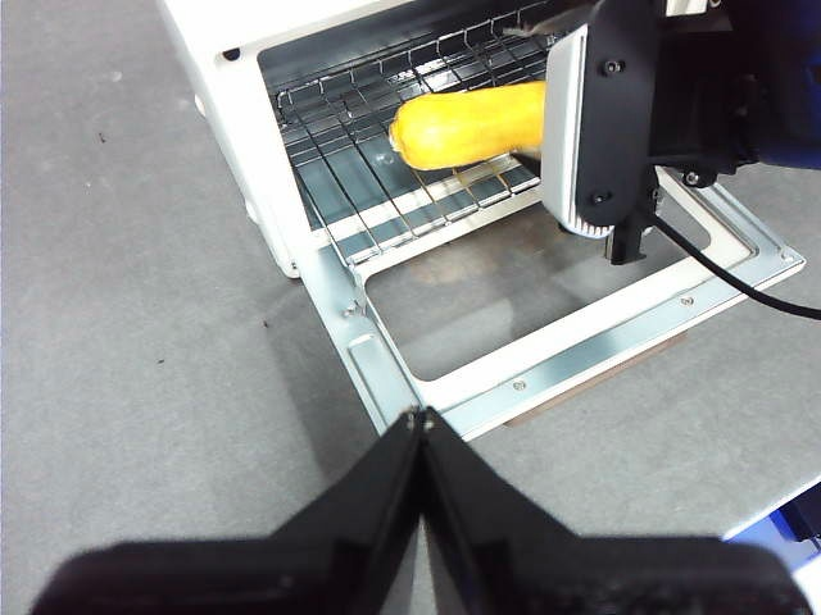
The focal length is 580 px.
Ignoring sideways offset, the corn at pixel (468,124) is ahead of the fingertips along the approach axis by 0.229 m.
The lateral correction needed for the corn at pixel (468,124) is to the right.
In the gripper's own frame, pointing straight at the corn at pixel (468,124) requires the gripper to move up.
